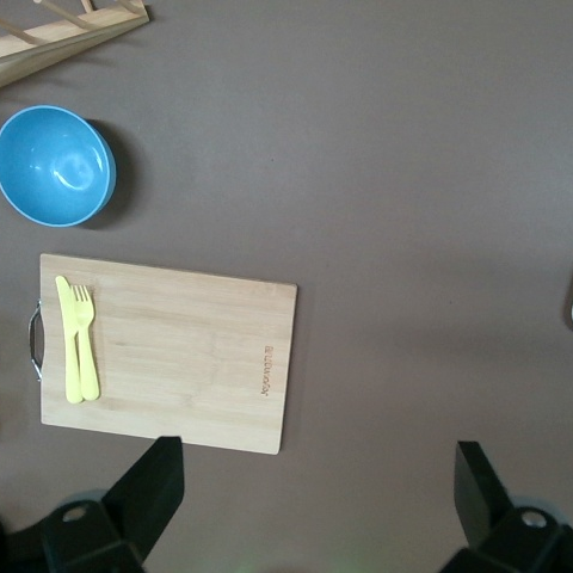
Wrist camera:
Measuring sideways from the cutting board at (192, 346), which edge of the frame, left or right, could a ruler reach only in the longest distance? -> Right.
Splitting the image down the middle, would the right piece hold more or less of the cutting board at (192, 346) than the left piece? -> Less.
